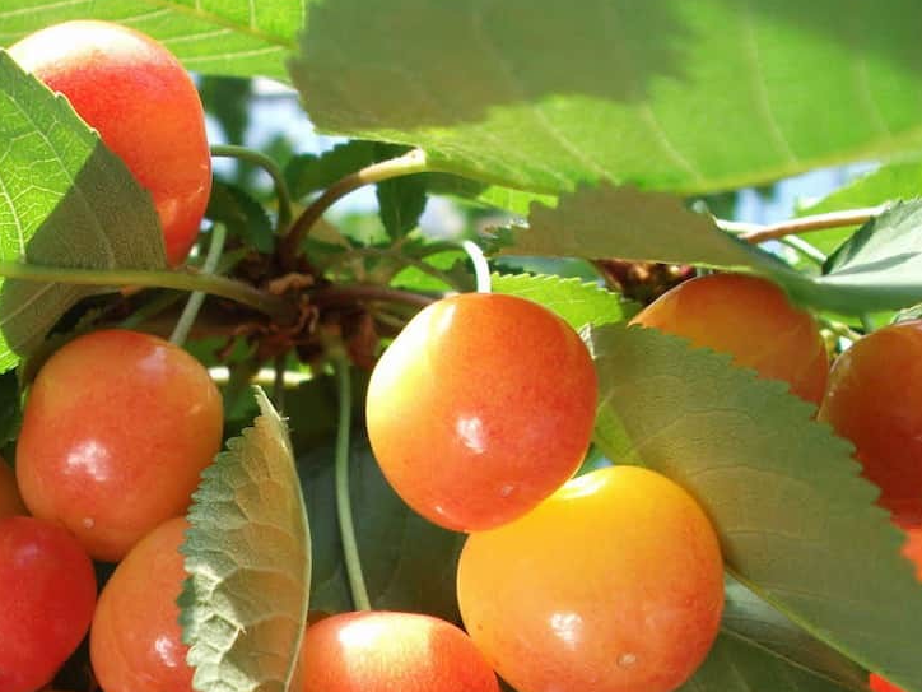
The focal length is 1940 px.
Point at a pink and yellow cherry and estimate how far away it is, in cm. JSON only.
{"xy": [595, 591], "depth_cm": 16.8}
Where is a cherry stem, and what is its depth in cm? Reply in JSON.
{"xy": [345, 481], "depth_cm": 20.1}
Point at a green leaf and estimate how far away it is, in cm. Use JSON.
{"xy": [251, 621], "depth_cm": 16.5}
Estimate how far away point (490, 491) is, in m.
0.167
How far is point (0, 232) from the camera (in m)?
0.178
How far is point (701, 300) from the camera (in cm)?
18.2
